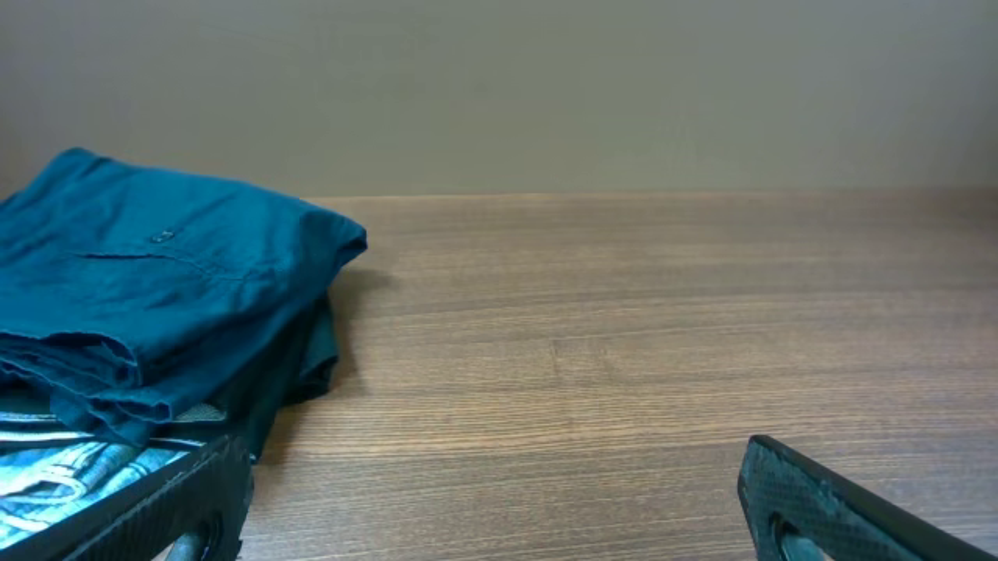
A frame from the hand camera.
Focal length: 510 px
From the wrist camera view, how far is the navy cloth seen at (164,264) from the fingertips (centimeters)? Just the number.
29.9
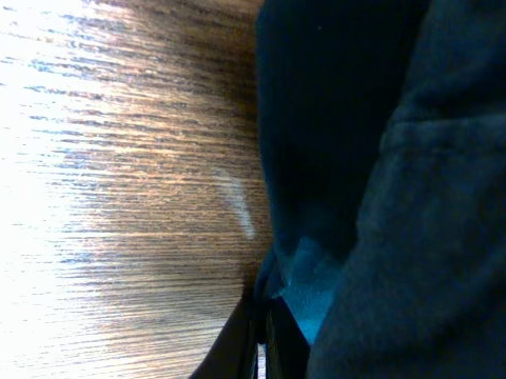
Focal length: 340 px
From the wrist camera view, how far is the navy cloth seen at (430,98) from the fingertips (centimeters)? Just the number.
6.8
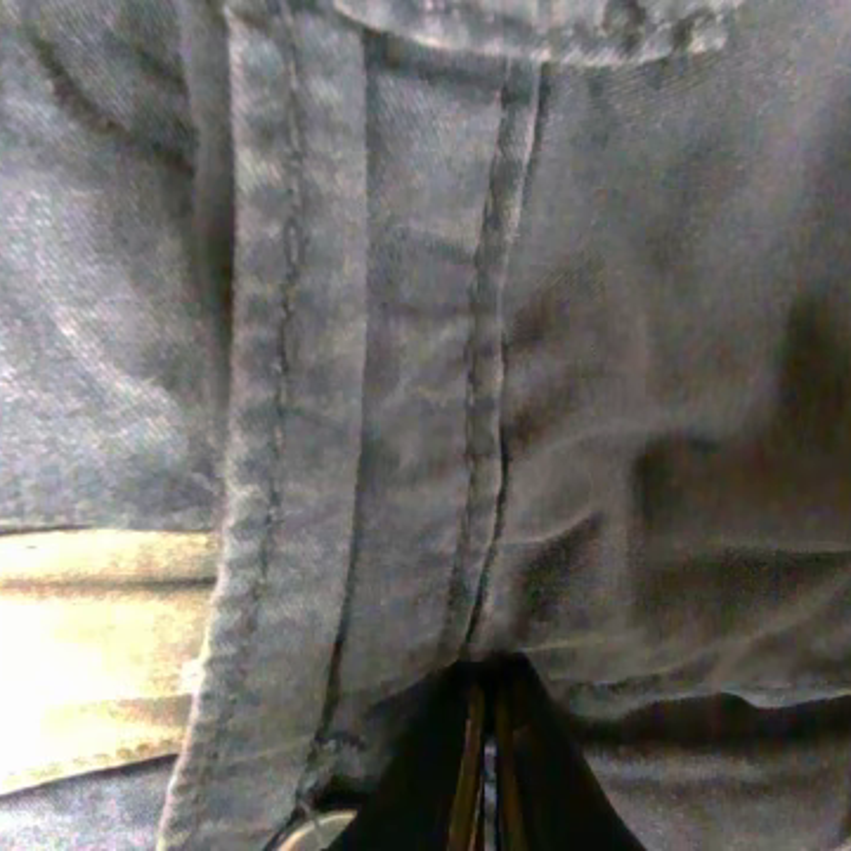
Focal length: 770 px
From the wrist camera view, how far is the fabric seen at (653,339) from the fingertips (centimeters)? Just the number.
4.8
